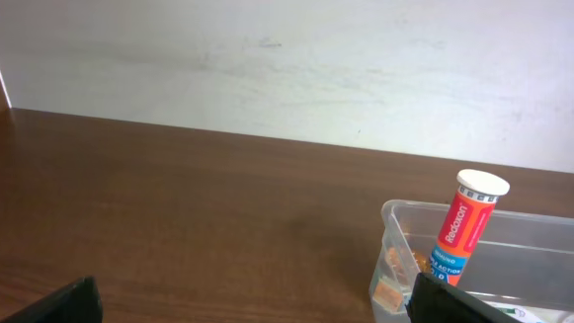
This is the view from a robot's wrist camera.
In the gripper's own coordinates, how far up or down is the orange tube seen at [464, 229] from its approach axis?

Down 7.7 cm.

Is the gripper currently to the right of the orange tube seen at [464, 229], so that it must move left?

Nope.

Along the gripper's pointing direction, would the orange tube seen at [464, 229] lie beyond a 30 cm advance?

Nope.

